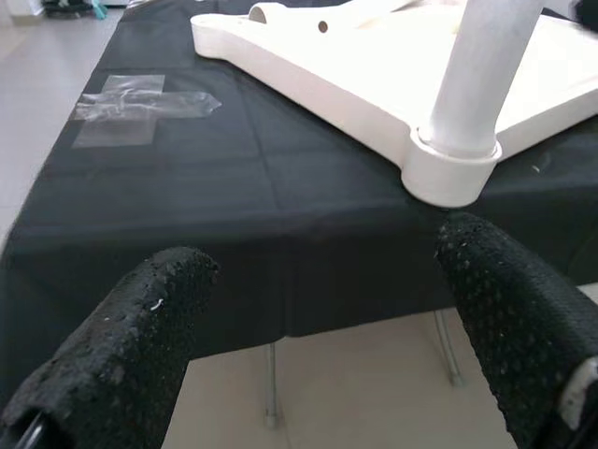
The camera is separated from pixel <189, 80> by 38.1 cm.
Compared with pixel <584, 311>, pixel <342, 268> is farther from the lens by 17.1 cm.
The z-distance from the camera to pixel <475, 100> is 20.0 cm.
